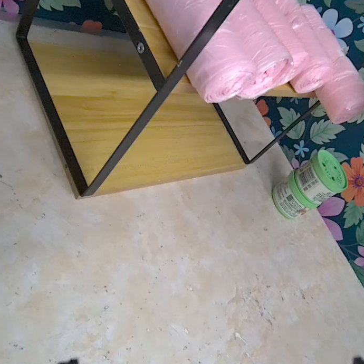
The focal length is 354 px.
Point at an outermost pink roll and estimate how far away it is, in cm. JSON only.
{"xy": [341, 95], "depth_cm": 41.8}
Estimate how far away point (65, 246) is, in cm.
33.9
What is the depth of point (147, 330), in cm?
34.9
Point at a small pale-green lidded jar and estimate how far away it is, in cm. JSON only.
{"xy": [308, 183], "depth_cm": 54.4}
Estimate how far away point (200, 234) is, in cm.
45.5
